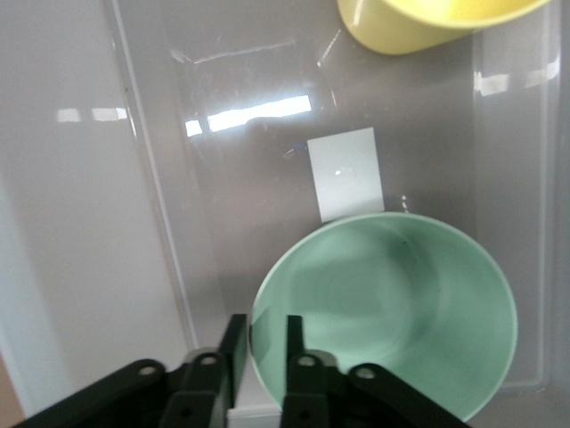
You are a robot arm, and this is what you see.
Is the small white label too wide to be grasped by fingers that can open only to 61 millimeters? Nope
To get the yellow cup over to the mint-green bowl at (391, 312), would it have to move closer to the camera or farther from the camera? Farther
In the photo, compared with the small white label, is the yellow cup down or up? Up
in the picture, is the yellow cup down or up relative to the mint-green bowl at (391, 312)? Up
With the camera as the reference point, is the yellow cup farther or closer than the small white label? Closer
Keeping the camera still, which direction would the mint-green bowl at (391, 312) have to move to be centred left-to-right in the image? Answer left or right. Left
